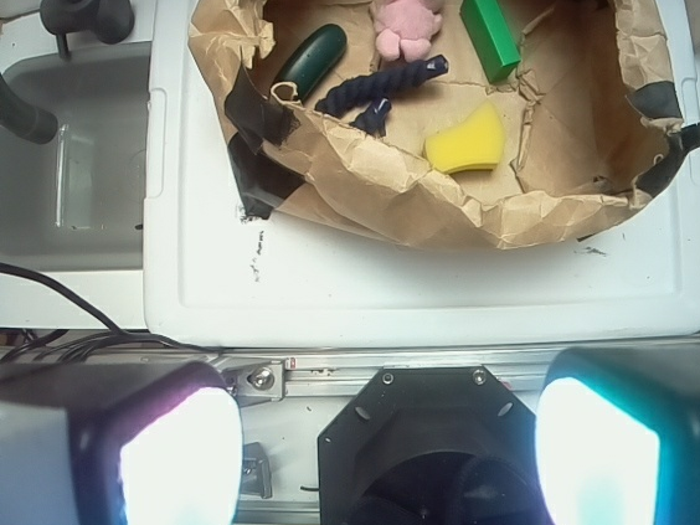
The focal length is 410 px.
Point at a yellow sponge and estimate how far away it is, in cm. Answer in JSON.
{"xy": [469, 145], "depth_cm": 26.8}
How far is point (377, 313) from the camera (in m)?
0.283
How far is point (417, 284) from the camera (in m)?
0.284
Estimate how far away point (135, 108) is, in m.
0.306
